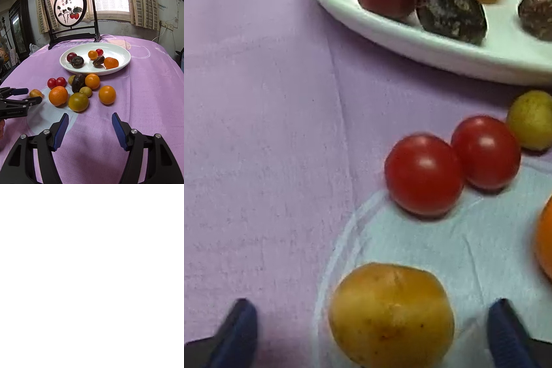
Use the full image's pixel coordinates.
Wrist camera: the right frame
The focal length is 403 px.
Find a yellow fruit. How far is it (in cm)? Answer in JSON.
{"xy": [390, 318], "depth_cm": 10.2}
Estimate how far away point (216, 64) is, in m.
0.21
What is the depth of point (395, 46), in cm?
18.6
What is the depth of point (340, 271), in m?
0.14
